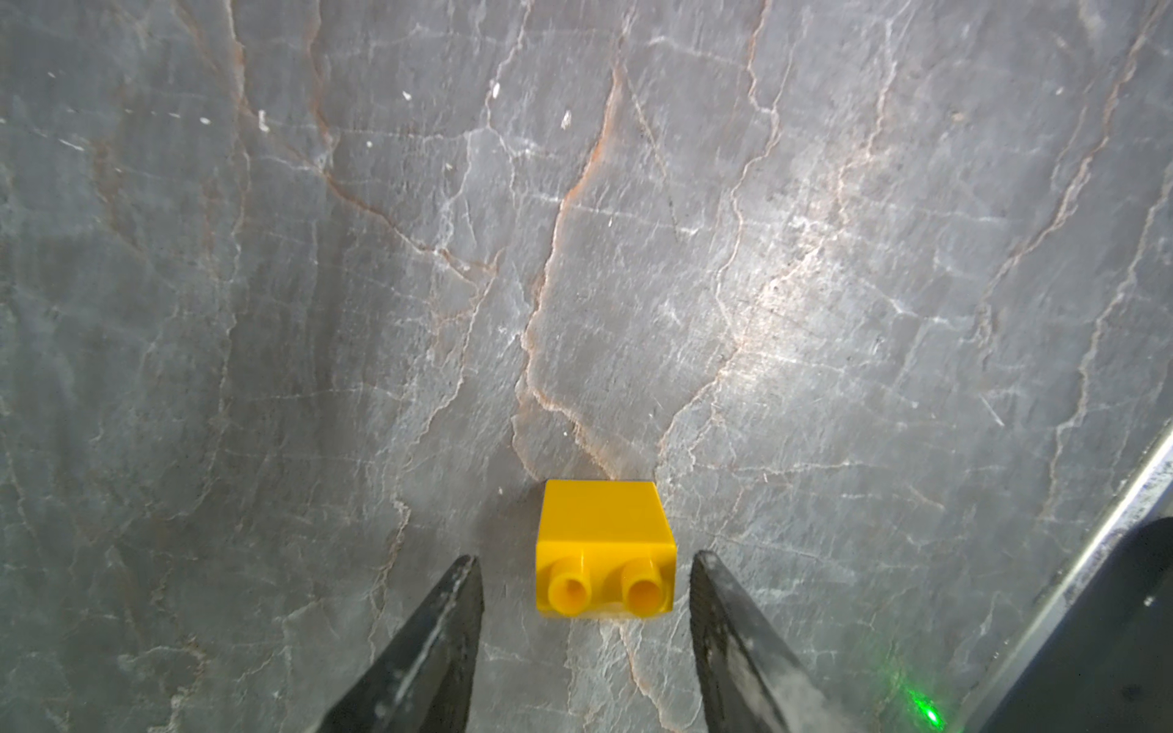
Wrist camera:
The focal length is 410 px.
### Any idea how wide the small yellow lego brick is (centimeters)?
3.1 cm

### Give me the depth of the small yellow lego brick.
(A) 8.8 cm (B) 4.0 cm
(A) 8.8 cm

